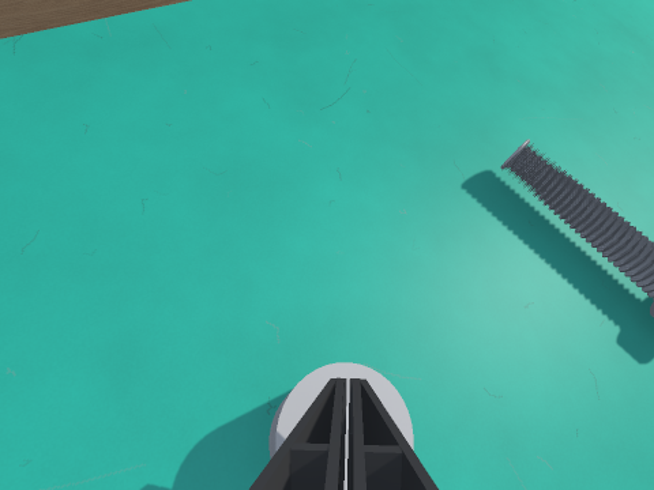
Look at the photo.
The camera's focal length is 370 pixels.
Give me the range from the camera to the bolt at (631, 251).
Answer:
16.6 cm
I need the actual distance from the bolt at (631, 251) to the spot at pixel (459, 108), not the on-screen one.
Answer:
12.0 cm
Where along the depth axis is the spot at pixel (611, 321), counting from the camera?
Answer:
17.1 cm
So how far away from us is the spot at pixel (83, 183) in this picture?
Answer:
15.2 cm
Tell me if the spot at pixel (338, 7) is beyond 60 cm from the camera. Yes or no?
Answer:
No
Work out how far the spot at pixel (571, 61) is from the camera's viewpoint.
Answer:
27.8 cm
